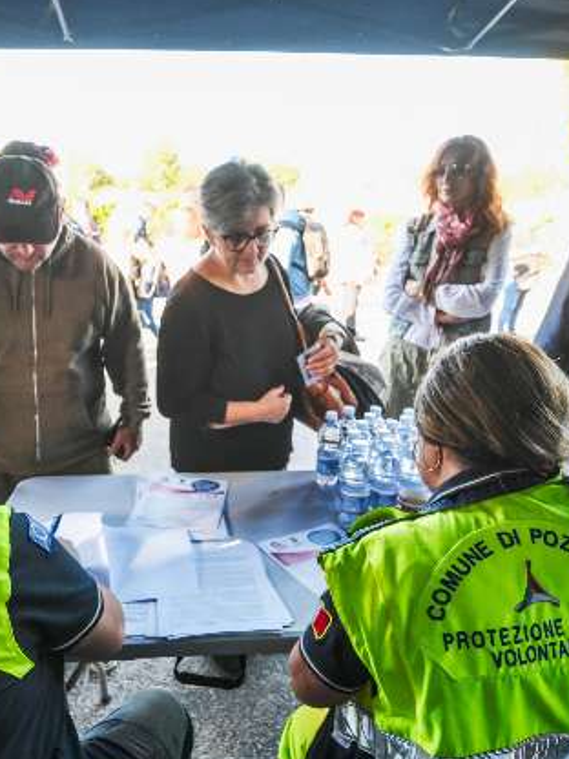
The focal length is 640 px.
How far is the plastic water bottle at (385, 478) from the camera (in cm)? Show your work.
Opposite edges: (381, 450), (384, 505)
Real span ≈ 16.4 cm
Span in pixels = sqrt((384 - 381)^2 + (505 - 450)^2) = 55 px
Depth = focal length * real span / span in pixels = 640 * 16.4 / 55 = 190.8 cm
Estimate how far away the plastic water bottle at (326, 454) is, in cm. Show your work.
Opposite edges: (331, 410), (326, 488)
Real span ≈ 25.0 cm
Span in pixels = sqrt((331 - 326)^2 + (488 - 410)^2) = 78 px
Depth = focal length * real span / span in pixels = 640 * 25.0 / 78 = 205.1 cm
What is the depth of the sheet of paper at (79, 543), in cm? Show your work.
Opposite edges: (89, 512), (102, 585)
Real span ≈ 19.3 cm
Span in pixels = sqrt((102 - 89)^2 + (585 - 512)^2) = 74 px
Depth = focal length * real span / span in pixels = 640 * 19.3 / 74 = 166.9 cm
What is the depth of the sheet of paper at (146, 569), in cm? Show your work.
Opposite edges: (110, 564), (196, 564)
Real span ≈ 21.6 cm
Span in pixels = 196 - 110 = 86 px
Depth = focal length * real span / span in pixels = 640 * 21.6 / 86 = 160.7 cm
